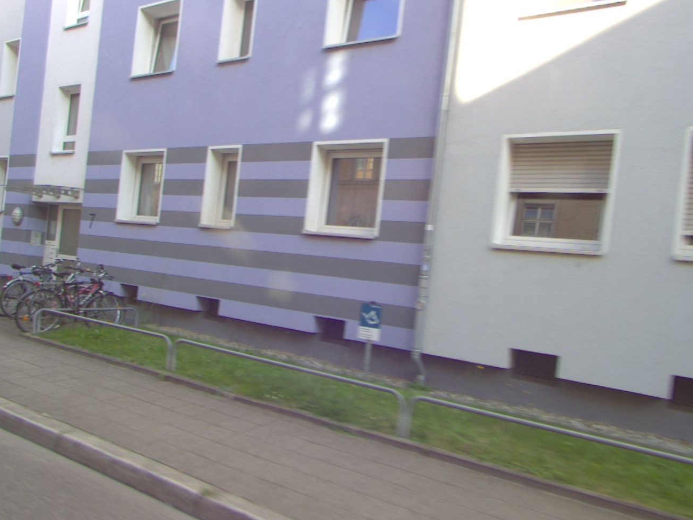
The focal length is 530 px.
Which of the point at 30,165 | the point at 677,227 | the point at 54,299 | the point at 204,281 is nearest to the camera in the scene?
the point at 677,227

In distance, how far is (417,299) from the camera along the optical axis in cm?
709

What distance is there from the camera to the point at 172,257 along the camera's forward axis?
9595 mm

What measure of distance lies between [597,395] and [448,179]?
311 centimetres

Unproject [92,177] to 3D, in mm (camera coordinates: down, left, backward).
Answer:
(-1623, 5265, -10975)

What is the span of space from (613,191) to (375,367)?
12.1ft

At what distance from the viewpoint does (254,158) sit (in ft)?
28.7

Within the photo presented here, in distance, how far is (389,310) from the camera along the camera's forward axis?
7257 millimetres

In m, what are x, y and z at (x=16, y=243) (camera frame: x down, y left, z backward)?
(-0.35, 7.72, -12.33)

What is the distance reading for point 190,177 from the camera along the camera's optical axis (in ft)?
31.2

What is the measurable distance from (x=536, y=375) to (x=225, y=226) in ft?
18.8

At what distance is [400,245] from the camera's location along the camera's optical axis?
7.27 m

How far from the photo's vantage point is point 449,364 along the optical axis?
6.95 m

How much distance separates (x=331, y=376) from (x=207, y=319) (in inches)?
141

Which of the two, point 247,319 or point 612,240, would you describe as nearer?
point 612,240

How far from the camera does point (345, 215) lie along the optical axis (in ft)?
27.8

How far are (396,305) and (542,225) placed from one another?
2.94 metres

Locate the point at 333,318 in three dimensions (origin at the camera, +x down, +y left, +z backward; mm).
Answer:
(826, 198, -7705)

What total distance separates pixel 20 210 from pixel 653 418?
42.9 ft

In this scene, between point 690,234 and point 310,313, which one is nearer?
point 690,234

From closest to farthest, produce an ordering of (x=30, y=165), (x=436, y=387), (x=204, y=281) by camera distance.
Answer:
(x=436, y=387)
(x=204, y=281)
(x=30, y=165)

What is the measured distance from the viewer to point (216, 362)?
6765 mm

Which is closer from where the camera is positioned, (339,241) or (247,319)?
(339,241)
